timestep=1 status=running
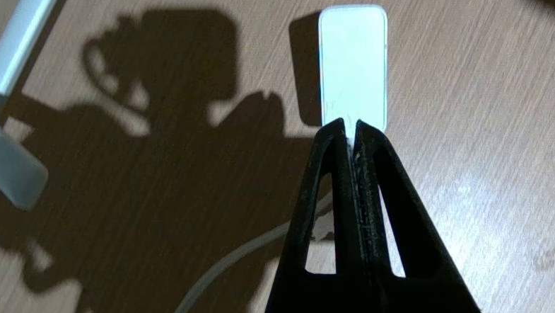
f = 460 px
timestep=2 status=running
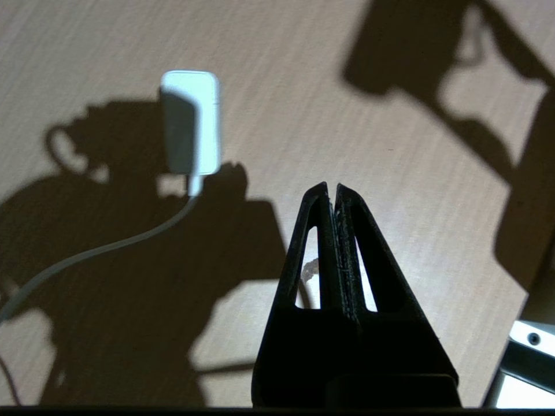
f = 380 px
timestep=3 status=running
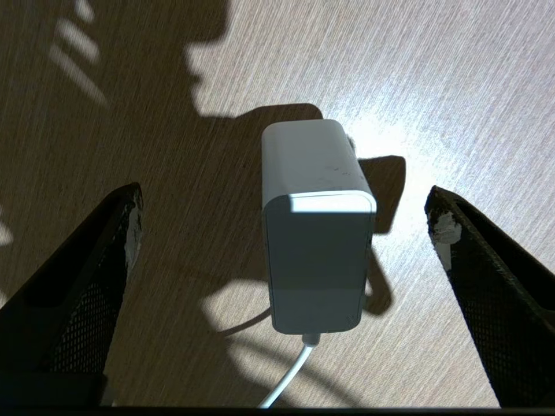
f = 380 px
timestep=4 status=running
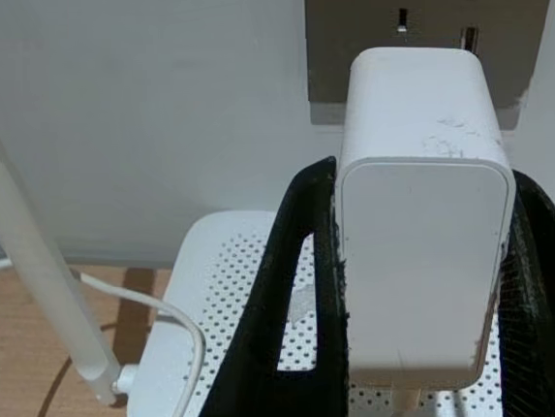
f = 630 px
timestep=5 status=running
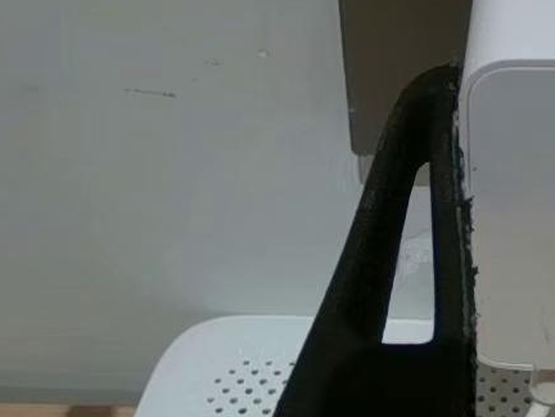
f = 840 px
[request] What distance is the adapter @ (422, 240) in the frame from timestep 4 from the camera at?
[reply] 0.104 m.
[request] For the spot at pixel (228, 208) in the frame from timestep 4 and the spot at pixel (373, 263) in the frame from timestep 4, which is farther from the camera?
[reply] The spot at pixel (228, 208) in the frame from timestep 4.
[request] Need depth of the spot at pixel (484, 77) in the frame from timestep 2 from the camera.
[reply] 0.251 m.
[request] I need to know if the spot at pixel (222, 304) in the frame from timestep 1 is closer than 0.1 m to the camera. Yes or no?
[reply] No.
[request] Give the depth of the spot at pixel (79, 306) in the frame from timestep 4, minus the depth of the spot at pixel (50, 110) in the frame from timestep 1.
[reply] -0.039 m.
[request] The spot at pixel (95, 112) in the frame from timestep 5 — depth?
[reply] 0.220 m.
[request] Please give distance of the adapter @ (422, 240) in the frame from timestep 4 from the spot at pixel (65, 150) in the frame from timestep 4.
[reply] 0.226 m.
